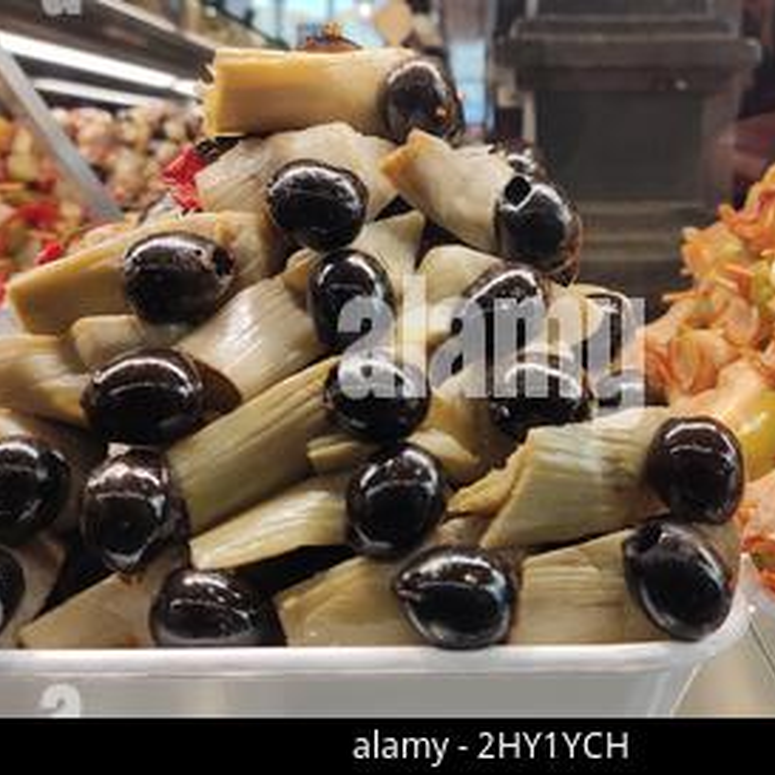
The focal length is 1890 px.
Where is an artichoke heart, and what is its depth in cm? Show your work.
Location: (566, 484)
Edges: (452, 512), (665, 418)
Size in pixels = √((665 − 452)² + (512 − 418)²) = 233 px
Actual size ≈ 4.5 cm
Depth = focal length × actual size / size in pixels = 1890 × 4.5 / 233 = 36.5 cm
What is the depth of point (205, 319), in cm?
38.5
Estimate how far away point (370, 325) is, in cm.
37.7
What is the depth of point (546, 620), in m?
0.357
